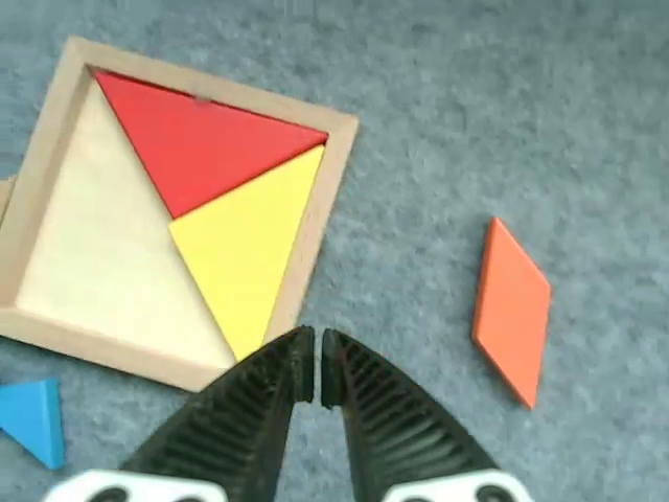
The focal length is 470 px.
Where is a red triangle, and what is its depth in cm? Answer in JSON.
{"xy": [201, 149], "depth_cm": 18.3}
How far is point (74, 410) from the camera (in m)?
0.187
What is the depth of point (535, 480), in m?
0.181
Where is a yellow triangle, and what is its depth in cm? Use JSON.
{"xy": [235, 240], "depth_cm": 18.0}
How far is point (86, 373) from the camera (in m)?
0.188
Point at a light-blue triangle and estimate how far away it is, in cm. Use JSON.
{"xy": [28, 405], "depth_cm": 17.8}
